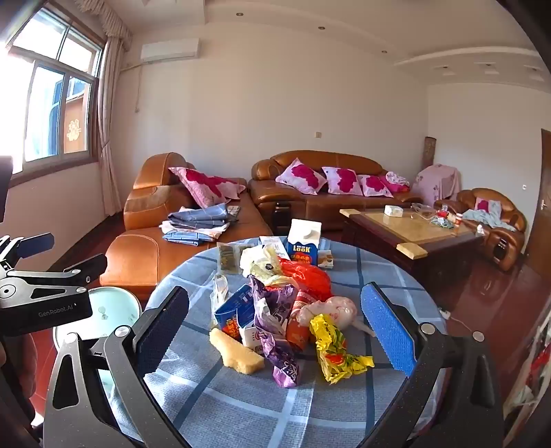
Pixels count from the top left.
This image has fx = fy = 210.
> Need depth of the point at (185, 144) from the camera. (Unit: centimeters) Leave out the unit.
244.3
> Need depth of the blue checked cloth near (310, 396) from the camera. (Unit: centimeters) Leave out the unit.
19.6
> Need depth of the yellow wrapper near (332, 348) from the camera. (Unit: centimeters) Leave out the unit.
21.6
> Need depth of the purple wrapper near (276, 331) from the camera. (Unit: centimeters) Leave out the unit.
21.8
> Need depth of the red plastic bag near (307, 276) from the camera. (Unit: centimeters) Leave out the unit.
33.0
